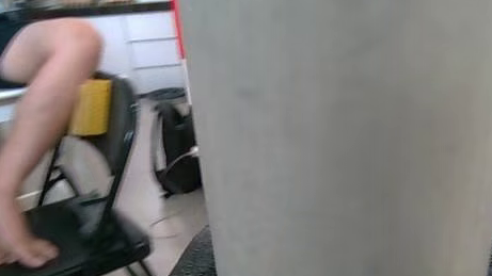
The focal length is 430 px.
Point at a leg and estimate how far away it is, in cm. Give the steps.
Pixel: (51, 55)
Opposite edges: (5, 247), (54, 21)
Size in pixels = √((54 - 5)² + (247 - 21)²) = 231 px
Real size ≈ 47.8 cm
Depth = focal length × real size / size in pixels = 430 × 47.8 / 231 = 89.0 cm
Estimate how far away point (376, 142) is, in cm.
5.4
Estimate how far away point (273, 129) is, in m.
0.06
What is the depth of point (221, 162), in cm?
5.6
